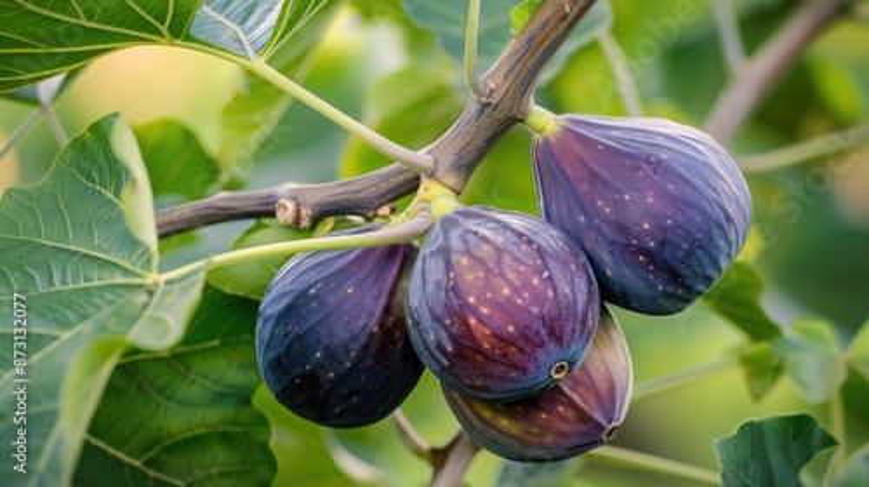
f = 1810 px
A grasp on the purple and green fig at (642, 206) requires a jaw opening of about 43 millimetres.
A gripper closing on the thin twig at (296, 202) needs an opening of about 11 millimetres.
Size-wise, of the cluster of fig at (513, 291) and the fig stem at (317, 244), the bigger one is the cluster of fig.
